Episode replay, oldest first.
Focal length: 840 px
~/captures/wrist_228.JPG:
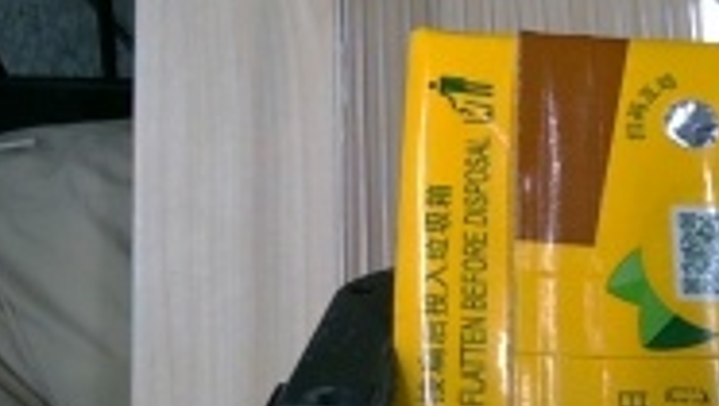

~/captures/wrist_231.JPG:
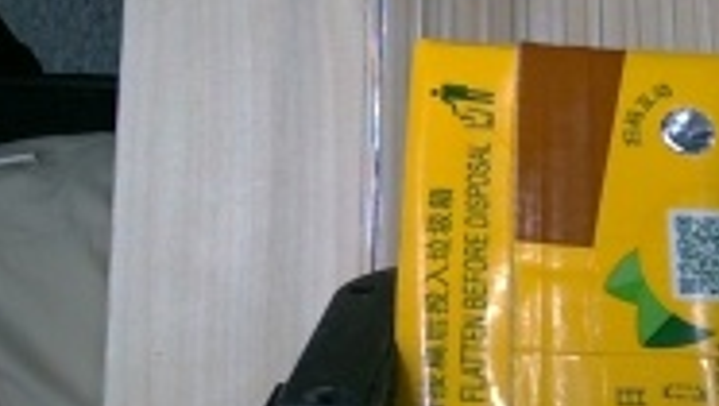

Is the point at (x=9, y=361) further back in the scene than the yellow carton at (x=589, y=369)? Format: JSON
{"value": true}
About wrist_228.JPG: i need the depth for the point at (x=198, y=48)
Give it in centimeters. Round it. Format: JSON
{"value_cm": 33}
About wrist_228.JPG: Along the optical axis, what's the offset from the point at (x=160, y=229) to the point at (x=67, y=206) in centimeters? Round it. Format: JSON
{"value_cm": 10}
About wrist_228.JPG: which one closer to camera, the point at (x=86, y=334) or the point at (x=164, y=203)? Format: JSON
{"value": "point at (x=164, y=203)"}
